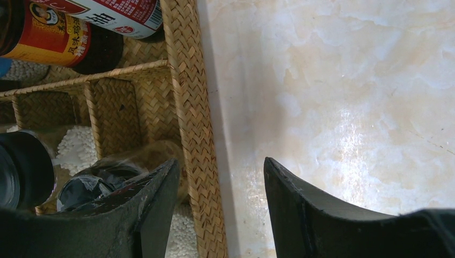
Measured sideways from the fingers, the position of the orange label is 13 centimetres left.
The along-axis distance from the fingertips to the orange label works out to 8 centimetres.
